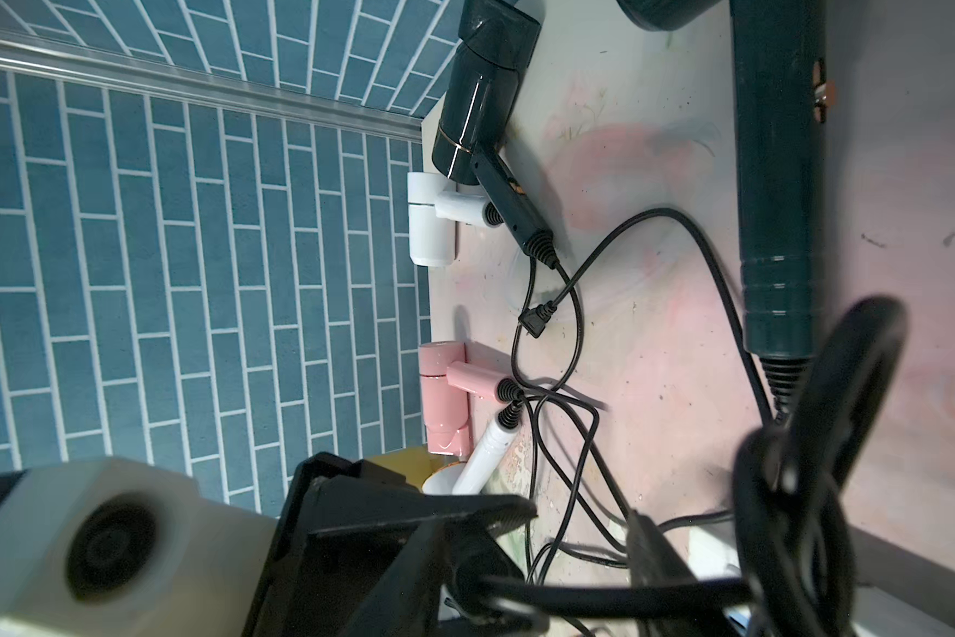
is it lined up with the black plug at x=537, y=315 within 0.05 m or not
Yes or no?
No.
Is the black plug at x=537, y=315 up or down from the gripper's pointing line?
Down.
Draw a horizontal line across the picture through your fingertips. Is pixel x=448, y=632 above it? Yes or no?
No.
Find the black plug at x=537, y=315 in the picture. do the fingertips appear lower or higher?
Lower.
